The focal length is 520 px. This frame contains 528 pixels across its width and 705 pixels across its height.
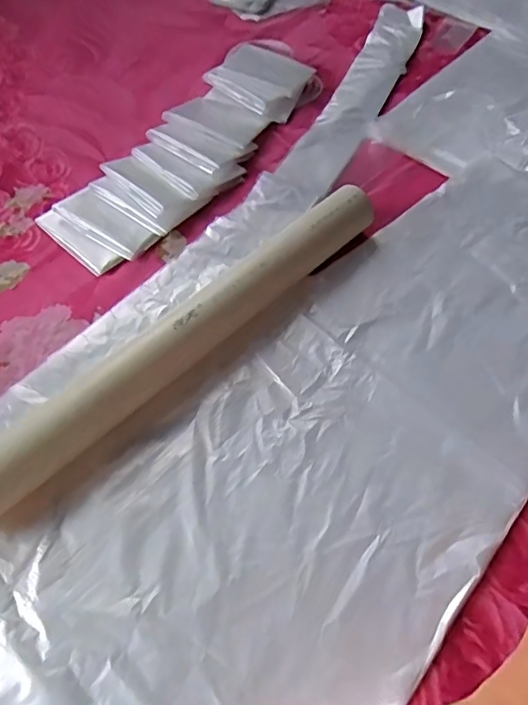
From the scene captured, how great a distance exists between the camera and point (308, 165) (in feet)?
1.534

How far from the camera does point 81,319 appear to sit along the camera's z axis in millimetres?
395

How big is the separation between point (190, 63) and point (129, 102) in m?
0.086

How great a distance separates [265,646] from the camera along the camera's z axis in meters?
0.286

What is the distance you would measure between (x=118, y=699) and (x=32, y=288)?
28.8cm

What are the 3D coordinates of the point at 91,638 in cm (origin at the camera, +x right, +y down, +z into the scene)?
(-9.4, 15.6, 28.5)

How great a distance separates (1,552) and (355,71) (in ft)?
1.750

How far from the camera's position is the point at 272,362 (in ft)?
1.226

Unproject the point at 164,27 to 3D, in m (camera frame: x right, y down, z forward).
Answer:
(-0.112, -0.366, 0.589)

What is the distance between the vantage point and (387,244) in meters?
0.429

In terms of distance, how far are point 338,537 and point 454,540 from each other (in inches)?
2.72

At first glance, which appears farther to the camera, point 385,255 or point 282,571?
point 385,255

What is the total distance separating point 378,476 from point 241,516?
9.1 cm

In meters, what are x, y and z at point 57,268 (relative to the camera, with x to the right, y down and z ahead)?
(-0.166, -0.067, 0.419)

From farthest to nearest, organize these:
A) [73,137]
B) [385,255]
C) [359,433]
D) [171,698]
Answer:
[73,137], [385,255], [359,433], [171,698]

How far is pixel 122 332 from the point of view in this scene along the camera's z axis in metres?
0.385

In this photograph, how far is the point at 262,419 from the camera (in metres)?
0.353

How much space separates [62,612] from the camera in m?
0.290

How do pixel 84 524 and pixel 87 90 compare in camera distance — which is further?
pixel 87 90

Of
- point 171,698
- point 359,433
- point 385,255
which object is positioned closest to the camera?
point 171,698

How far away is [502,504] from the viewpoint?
0.321 metres

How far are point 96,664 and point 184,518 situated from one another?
0.284ft
